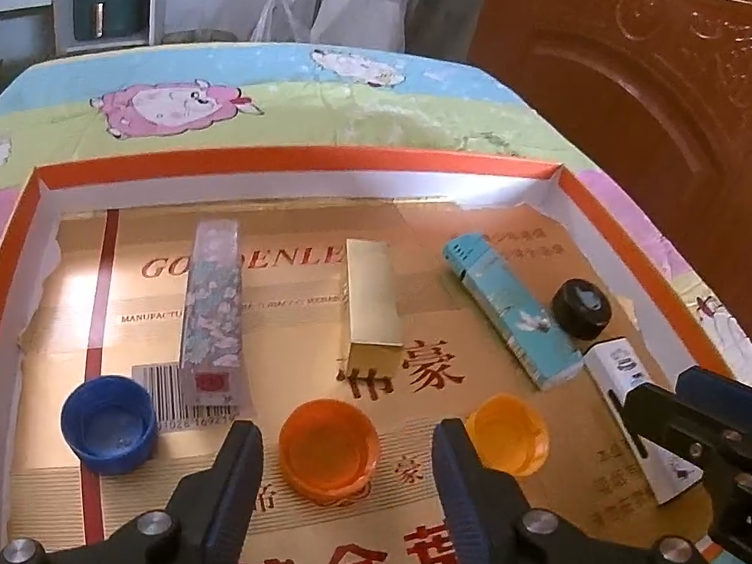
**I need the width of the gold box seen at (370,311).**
1.9 cm

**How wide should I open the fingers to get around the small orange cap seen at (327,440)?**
3.0 cm

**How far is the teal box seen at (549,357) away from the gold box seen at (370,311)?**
7.5 cm

